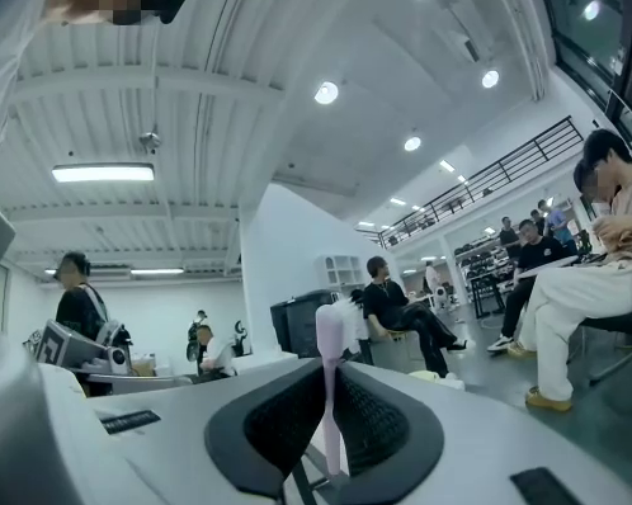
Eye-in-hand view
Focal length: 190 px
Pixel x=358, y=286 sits 3.66 m from the camera.
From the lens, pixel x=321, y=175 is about 6.71 m away.
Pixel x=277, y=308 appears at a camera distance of 2.35 m.
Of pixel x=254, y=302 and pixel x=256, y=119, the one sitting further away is pixel x=254, y=302.
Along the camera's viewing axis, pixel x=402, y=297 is 1.95 m out.
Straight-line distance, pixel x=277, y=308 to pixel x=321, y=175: 5.63 m.
